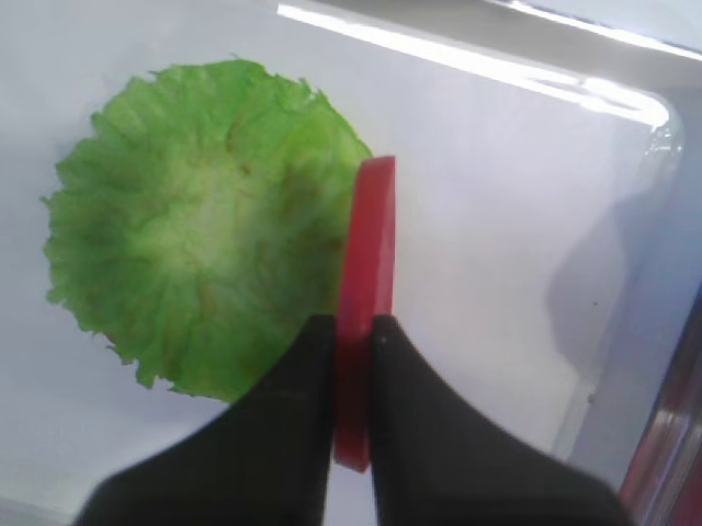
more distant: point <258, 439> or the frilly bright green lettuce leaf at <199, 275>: the frilly bright green lettuce leaf at <199, 275>
